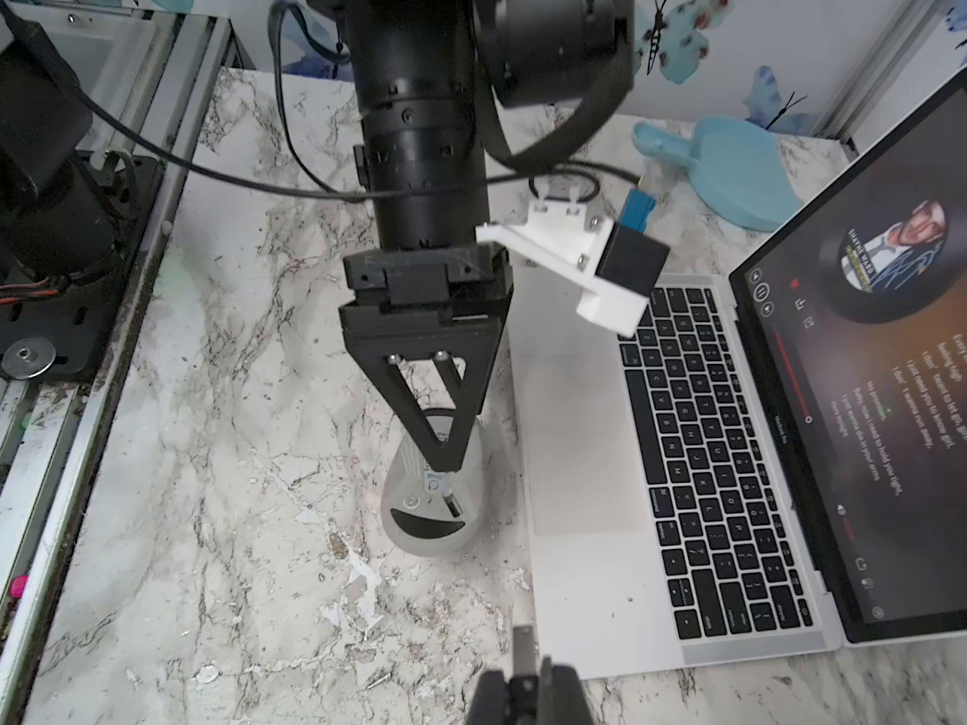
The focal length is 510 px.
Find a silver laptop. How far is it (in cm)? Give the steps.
Location: (576, 466)
Edges: (844, 173), (899, 639)
Size in pixels = √((899 - 844)² + (639 - 173)²) = 469 px
Actual size ≈ 30.7 cm
Depth = focal length · actual size / size in pixels = 510 · 30.7 / 469 = 33.4 cm
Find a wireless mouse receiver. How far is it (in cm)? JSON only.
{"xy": [524, 646], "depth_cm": 10.6}
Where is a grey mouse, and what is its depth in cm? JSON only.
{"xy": [431, 514], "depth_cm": 26.4}
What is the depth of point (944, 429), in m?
0.307
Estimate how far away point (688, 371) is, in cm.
42.3
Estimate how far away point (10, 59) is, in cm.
26.6
